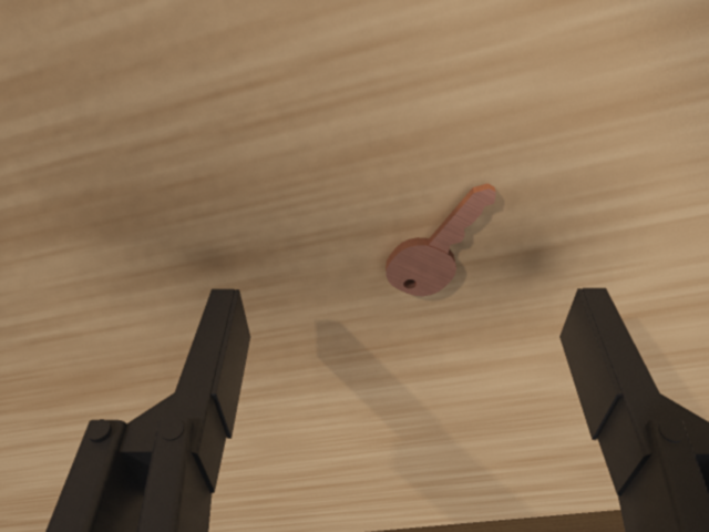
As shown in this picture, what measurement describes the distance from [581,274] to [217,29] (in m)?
0.120

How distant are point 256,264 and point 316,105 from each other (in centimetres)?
5.5

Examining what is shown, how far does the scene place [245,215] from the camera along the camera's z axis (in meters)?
0.155

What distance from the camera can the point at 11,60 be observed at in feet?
0.415

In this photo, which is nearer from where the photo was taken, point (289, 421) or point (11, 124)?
point (11, 124)

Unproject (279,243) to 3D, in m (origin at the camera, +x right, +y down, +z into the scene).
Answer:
(-0.022, -0.007, 0.161)

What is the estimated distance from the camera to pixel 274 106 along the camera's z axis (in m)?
0.132

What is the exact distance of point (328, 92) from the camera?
5.10 inches

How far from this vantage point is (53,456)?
0.824 ft

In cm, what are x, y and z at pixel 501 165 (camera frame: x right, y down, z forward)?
(3.7, -2.5, 14.1)

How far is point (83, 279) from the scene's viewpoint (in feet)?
0.571

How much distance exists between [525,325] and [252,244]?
9.2 cm

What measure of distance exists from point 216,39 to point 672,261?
138 millimetres

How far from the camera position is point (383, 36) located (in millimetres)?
120

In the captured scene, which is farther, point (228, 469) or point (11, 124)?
point (228, 469)

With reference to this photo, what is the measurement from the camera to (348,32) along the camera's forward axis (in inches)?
4.73

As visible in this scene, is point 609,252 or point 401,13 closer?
point 401,13

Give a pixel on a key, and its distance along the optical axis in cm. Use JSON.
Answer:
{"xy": [435, 251], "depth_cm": 15.7}
